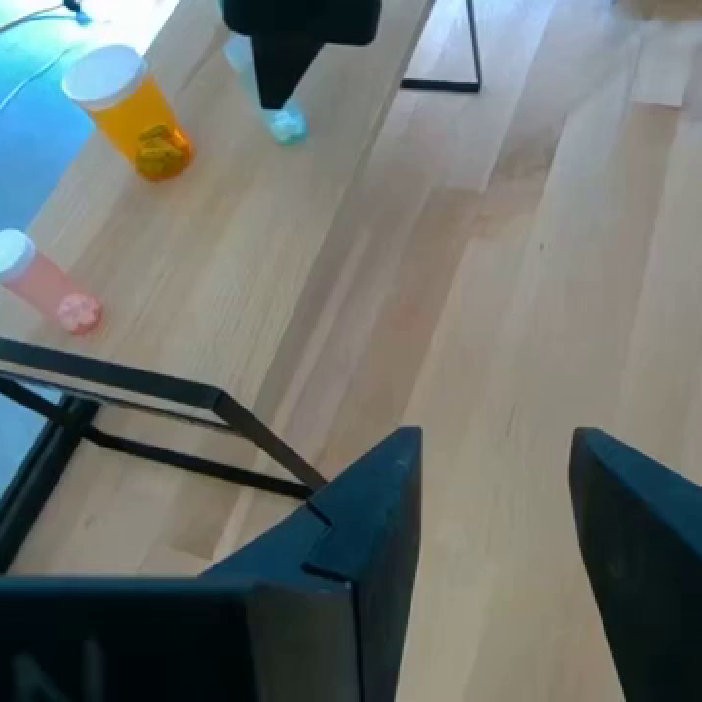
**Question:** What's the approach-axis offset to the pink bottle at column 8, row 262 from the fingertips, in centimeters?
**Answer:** 19.1 centimeters.

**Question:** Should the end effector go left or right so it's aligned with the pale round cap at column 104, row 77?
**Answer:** left

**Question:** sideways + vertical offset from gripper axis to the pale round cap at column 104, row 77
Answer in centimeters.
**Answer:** It's 19.0 centimeters to the left and 8.2 centimeters up in the gripper's frame.

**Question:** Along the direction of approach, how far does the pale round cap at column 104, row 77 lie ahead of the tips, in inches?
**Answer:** Approximately 10.7 inches.

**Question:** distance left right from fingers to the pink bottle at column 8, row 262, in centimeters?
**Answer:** Best guess: 20.9 centimeters to the left.

